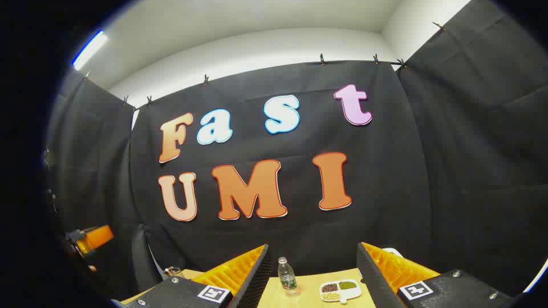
Behind the wooden table at 310,302, at a greater camera distance, sits the point at 305,241, by 0.322 m.
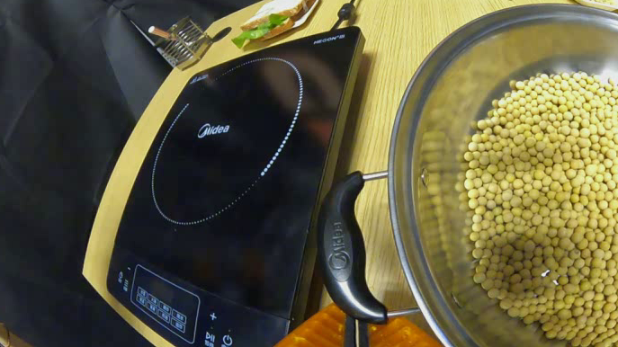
Behind the pot at 578,205, at a greater camera distance, sits the tabletop at 404,17, by 0.184 m.
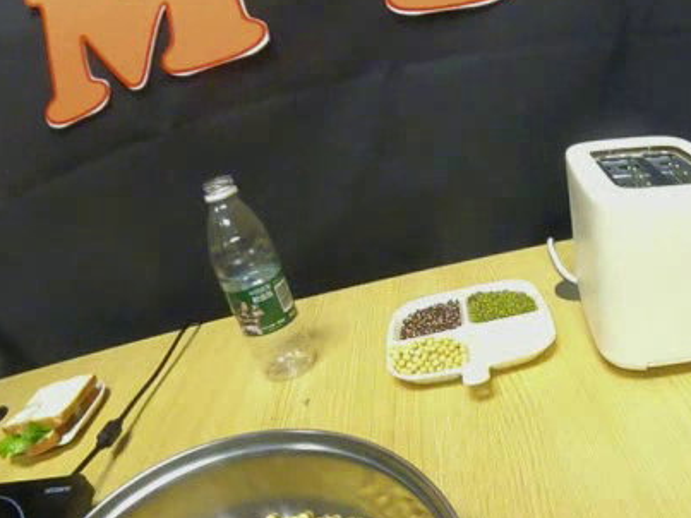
Behind the point at 556,306, at a greater camera distance, sits the point at 415,156, by 0.188 m.
